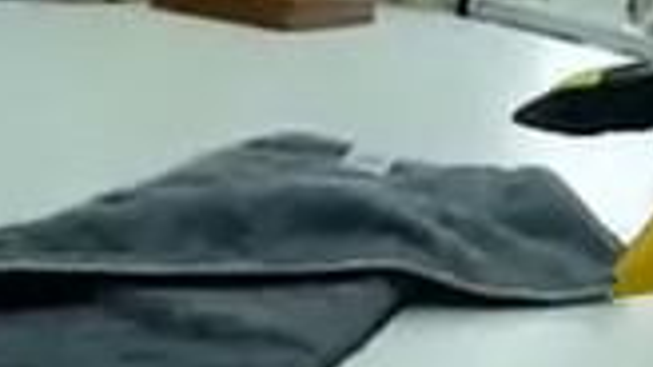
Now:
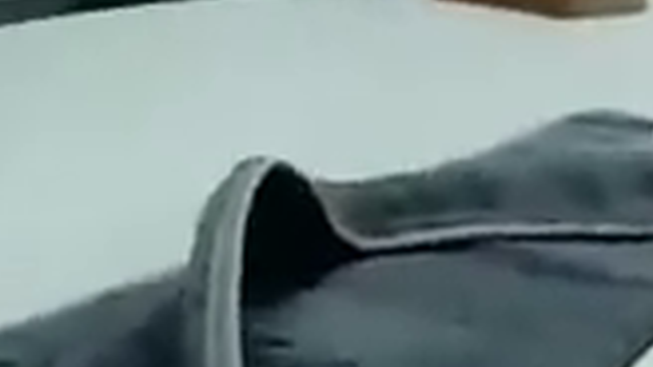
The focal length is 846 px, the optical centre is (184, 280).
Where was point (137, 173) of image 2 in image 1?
out of view
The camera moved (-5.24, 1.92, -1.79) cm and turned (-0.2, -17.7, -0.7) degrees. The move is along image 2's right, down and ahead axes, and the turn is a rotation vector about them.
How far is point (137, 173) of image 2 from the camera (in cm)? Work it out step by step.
Same point in image 1: out of view, so can't triangulate
Depth by eye ≈ 45.2 cm
